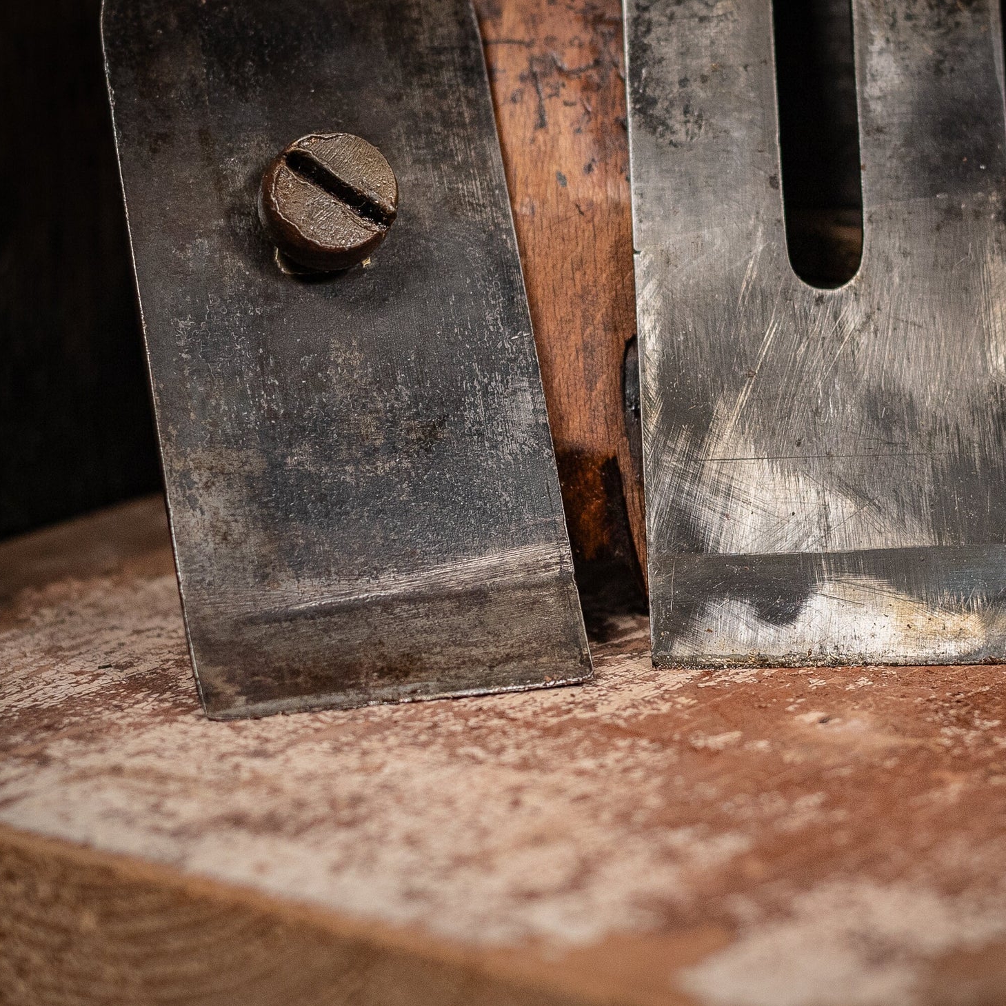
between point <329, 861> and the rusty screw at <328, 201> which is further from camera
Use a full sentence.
As for point <329, 861> and the rusty screw at <328, 201>, the farther away is the rusty screw at <328, 201>.

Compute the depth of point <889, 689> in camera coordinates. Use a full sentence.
Point <889, 689> appears at a camera distance of 25 cm.

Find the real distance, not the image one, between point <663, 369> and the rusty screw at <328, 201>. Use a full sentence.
The vector from point <663, 369> to the rusty screw at <328, 201> has a length of 5 cm.

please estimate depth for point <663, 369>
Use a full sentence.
Point <663, 369> lies at roughly 27 cm from the camera.

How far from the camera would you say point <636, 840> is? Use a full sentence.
The range from the camera to point <636, 840> is 22 cm.

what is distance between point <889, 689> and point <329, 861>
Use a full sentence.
The actual distance between point <889, 689> and point <329, 861> is close to 8 cm.

